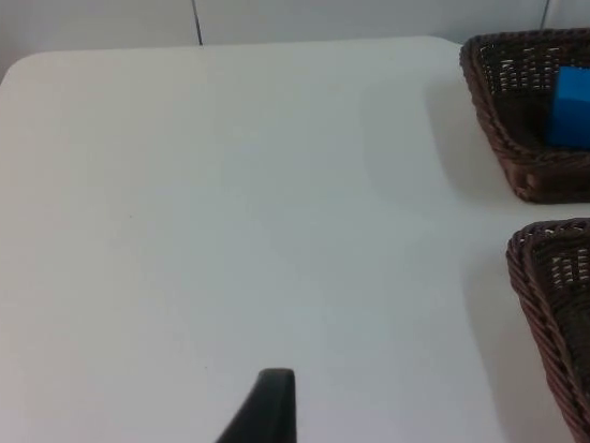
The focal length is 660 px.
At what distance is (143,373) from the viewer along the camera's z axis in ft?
1.523

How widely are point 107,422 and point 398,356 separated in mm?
202

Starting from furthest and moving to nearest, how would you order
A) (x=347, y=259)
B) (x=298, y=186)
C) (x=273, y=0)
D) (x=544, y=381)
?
(x=273, y=0), (x=298, y=186), (x=347, y=259), (x=544, y=381)

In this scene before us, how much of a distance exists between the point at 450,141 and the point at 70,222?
0.356 meters

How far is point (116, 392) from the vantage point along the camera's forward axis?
0.455 m

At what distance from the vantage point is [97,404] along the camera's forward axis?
449 mm

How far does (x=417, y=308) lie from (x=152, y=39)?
454mm

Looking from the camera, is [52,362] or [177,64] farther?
[177,64]

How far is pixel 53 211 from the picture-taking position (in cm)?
58.4

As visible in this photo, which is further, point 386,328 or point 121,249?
point 121,249

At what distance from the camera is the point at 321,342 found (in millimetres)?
476

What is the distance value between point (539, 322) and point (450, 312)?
0.088 meters

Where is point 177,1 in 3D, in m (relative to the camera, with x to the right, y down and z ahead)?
(-0.126, -0.237, 0.725)

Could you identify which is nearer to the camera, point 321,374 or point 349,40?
point 321,374

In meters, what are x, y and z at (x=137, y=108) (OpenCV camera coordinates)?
(-0.161, -0.116, 0.687)

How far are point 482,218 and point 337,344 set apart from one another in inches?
7.10

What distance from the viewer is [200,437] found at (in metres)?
0.429

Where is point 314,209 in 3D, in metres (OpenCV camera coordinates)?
(0.017, -0.010, 0.574)

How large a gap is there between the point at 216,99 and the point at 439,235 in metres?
0.289

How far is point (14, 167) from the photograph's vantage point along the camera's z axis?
62.7cm

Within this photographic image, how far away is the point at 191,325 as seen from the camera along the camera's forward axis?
49.2cm

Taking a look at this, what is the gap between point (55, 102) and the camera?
2.295 feet

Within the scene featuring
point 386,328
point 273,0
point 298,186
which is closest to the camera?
point 386,328
